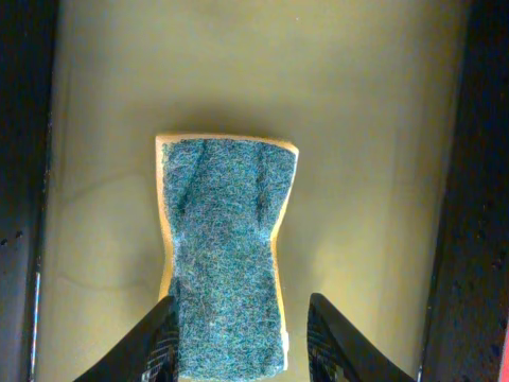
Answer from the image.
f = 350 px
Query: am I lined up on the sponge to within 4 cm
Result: Yes.
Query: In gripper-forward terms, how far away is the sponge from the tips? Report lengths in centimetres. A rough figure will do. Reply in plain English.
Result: The sponge: 4 cm.
